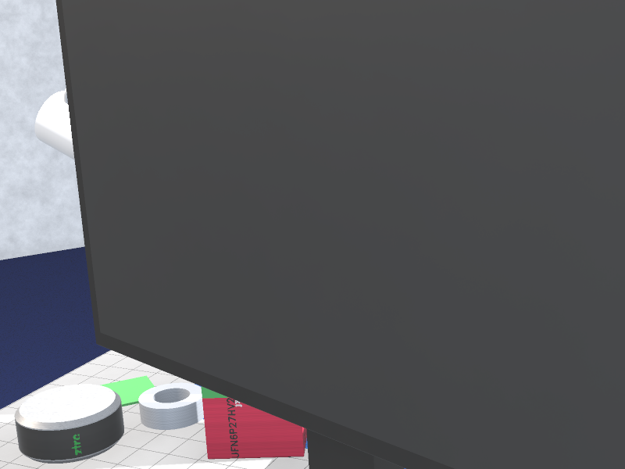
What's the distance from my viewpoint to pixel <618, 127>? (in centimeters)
37.4
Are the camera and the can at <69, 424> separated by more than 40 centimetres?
yes
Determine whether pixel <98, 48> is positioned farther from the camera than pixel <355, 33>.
yes
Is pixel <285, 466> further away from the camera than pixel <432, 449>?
yes
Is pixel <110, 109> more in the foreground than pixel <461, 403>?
no
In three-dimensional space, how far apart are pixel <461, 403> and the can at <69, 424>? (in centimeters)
38.9
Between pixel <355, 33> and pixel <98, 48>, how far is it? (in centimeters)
23.9
